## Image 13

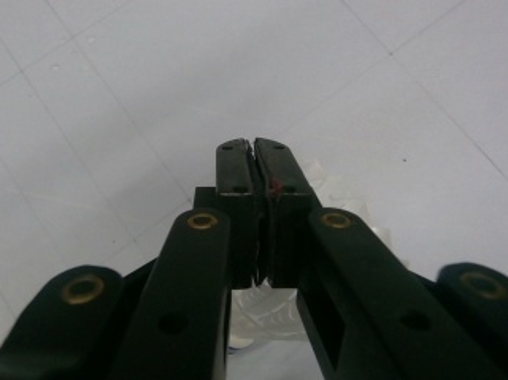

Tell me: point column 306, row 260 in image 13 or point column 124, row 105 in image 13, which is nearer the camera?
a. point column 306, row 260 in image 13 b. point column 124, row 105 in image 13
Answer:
a
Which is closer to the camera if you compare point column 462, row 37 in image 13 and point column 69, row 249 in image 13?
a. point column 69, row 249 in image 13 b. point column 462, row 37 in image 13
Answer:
a
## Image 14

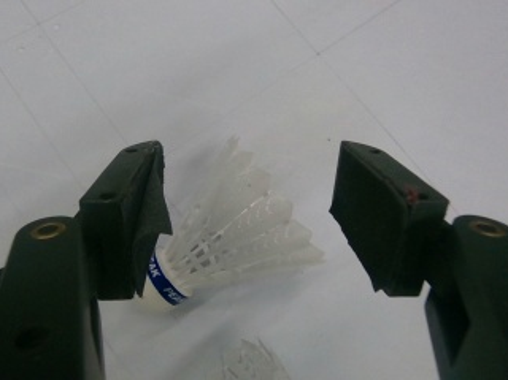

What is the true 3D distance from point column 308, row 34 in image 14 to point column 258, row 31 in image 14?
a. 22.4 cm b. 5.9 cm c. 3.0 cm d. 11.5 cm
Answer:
c
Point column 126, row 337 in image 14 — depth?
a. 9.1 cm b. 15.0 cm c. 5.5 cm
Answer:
b
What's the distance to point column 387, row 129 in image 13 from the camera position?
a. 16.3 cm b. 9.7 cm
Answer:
a
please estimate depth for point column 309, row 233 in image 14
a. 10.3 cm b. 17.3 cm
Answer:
b
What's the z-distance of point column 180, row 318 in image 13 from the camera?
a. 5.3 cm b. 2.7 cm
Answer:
a
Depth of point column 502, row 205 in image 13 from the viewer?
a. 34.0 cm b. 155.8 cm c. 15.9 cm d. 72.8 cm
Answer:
c
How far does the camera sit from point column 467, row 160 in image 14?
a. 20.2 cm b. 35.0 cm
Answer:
a
